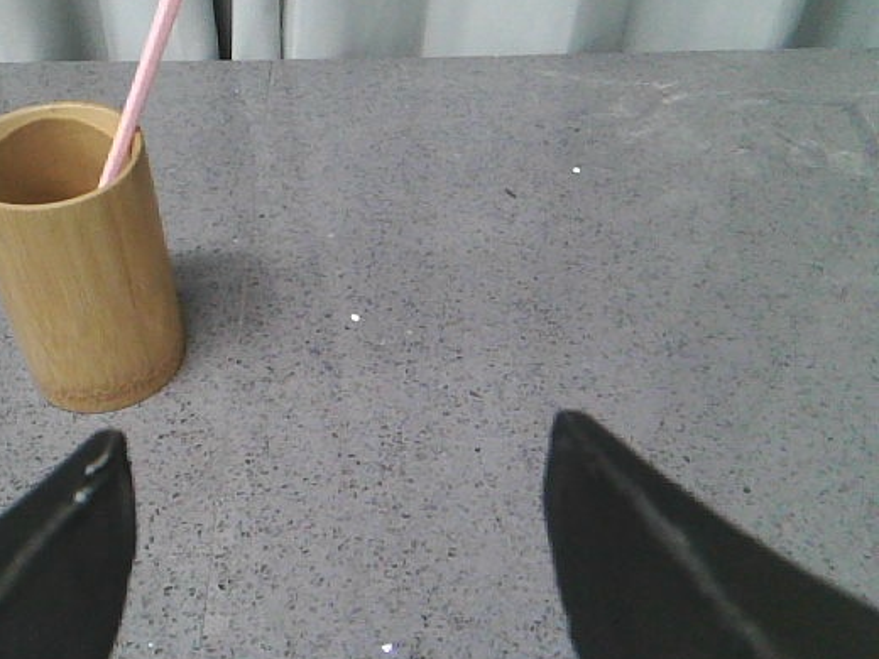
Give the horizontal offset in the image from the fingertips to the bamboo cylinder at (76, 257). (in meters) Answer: It comes to 0.110 meters left.
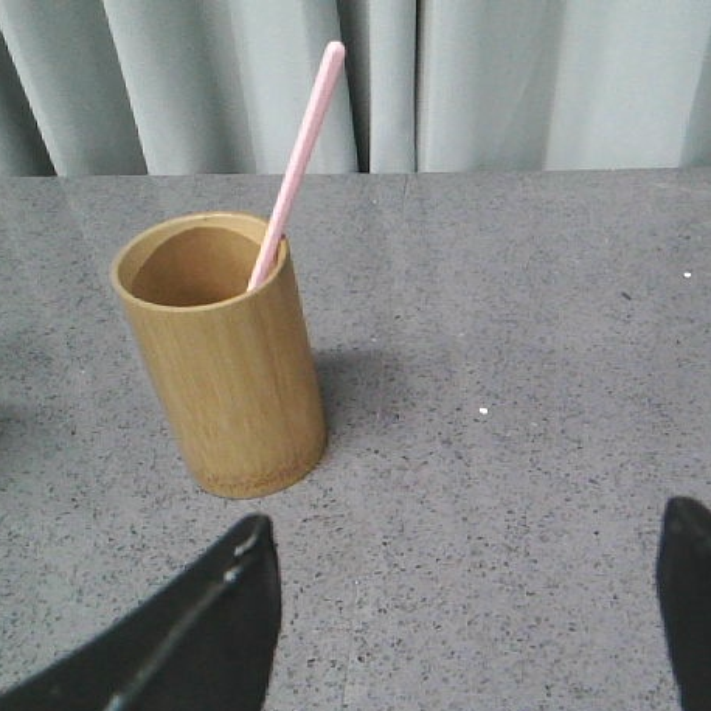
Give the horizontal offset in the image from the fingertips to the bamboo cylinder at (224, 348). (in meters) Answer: It comes to 0.110 meters left.
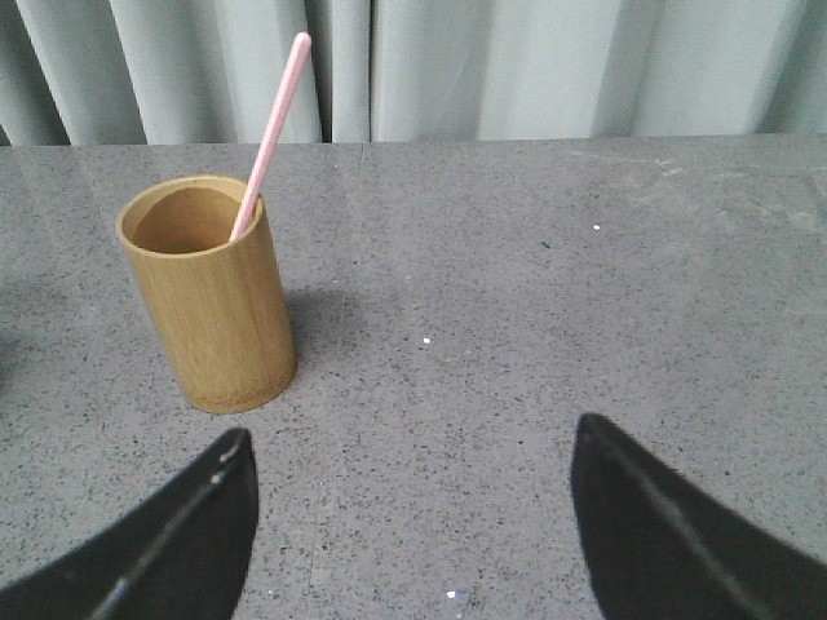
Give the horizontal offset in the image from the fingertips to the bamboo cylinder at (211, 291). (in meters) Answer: It comes to 0.110 meters left.
